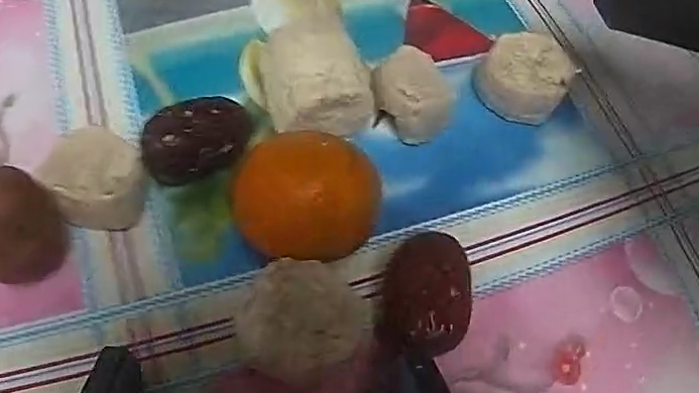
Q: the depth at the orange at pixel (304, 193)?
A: 12.1 centimeters
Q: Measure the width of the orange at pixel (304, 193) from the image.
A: 3.0 centimeters
